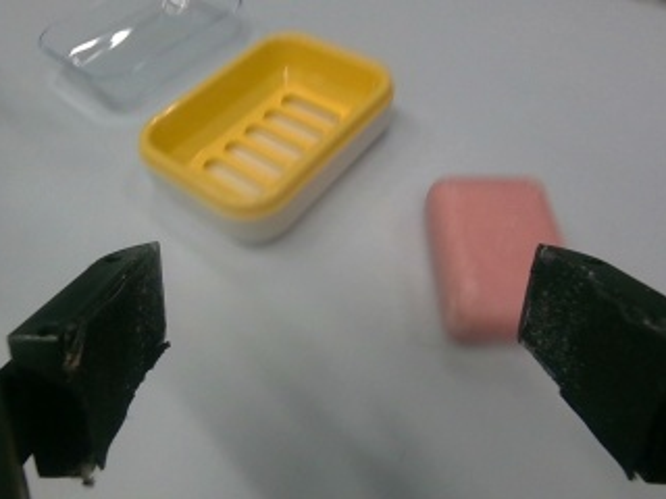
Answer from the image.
| sensor-to-spot at (473, 470) distance (centimetres) | 17.5 |
| depth to the spot at (48, 104) (centimetres) | 30.2 |
| depth of the spot at (121, 125) (centimetres) | 28.9 |
| the spot at (75, 198) observed depth (centimetres) | 25.4 |
| the spot at (134, 115) vs the spot at (257, 169) nearer | spot at (257, 169) |
| Euclidean distance the spot at (473, 470) to the spot at (48, 104) (centimetres) | 33.9 |
| distance camera to the spot at (211, 246) (centimetres) | 23.4 |
